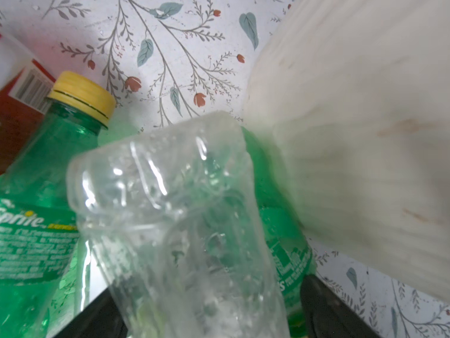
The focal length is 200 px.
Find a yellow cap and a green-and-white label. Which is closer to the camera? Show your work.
Yellow cap: at (76, 91), depth ≈ 10.5 cm
Green-and-white label: at (18, 239), depth ≈ 8.4 cm
Comparison: 8.4 < 10.5
Answer: green-and-white label
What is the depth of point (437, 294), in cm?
8.4
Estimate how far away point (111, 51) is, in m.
0.15
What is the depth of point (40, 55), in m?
0.14
